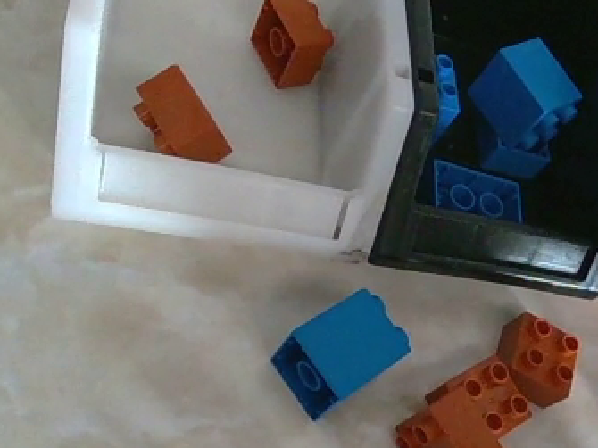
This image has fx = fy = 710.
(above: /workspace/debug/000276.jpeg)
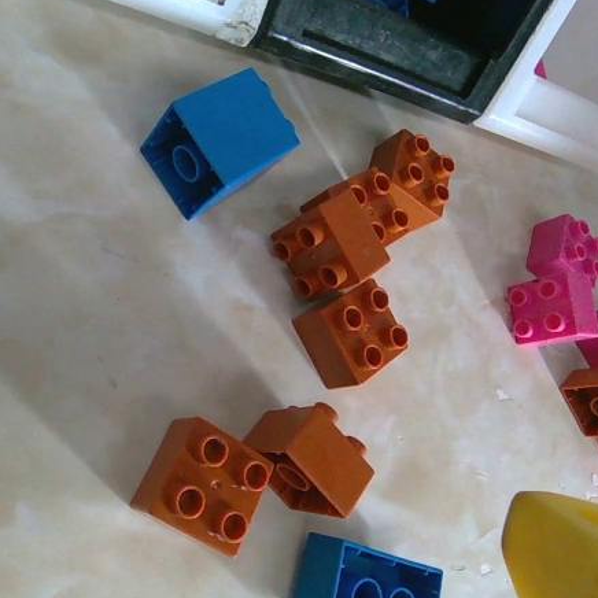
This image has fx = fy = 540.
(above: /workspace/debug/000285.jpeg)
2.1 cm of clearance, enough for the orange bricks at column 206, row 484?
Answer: Nope.
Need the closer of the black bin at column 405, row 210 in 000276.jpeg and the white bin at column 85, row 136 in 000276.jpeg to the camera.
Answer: The white bin.
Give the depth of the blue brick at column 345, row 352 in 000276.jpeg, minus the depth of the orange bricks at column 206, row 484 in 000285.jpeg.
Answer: 10.4 cm.
